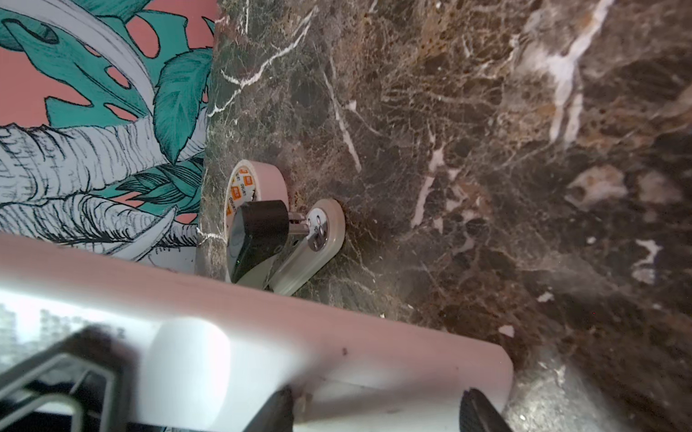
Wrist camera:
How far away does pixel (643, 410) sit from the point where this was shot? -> Around 81 mm
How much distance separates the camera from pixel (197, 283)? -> Around 92 mm
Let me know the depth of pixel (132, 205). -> Around 491 mm
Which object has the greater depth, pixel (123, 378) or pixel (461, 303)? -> Pixel (461, 303)
